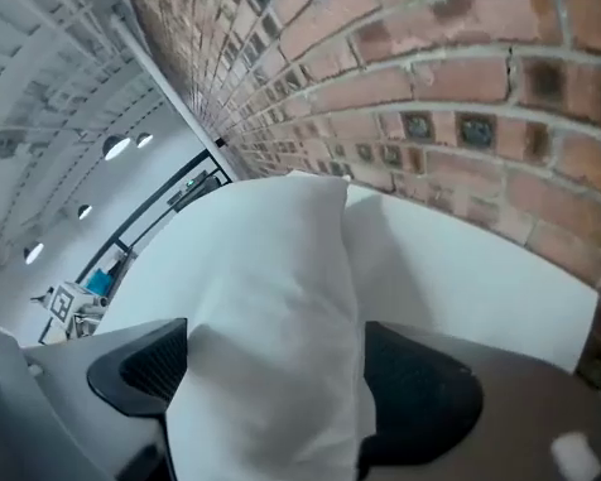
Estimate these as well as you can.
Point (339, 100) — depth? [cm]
around 29.7 cm

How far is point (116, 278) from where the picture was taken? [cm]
around 113.0 cm

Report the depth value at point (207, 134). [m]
around 1.387 m

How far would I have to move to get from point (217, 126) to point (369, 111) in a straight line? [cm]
around 154.6 cm

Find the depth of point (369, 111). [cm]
around 26.8 cm

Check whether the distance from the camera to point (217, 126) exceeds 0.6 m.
yes

